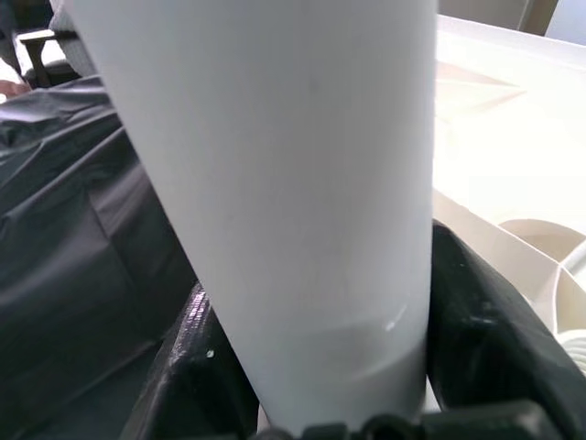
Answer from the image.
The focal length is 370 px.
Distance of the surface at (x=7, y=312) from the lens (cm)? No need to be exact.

Estimated at 21 centimeters.

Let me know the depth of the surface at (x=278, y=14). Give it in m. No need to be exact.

Depth: 0.04 meters.

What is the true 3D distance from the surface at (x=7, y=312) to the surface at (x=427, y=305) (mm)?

About 237 millimeters.

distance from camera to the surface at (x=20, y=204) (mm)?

Roughly 249 millimeters.

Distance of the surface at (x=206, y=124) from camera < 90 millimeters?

yes

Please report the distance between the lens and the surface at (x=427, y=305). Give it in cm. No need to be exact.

Maybe 6 centimeters.

